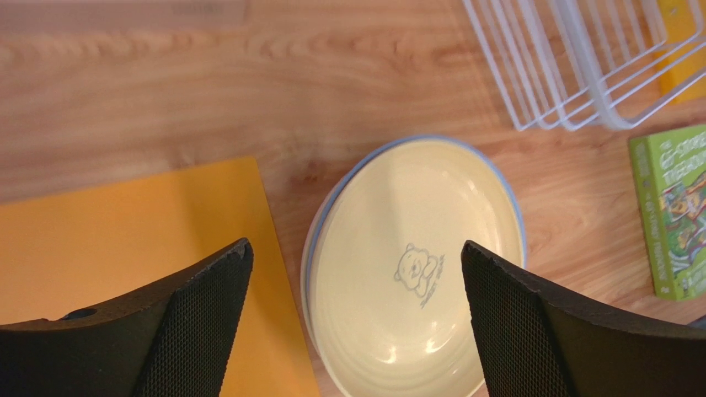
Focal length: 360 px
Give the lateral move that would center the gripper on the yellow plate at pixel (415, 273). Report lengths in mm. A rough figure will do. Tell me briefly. Probably 48 millimetres right.
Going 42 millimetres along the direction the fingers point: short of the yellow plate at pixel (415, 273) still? Yep
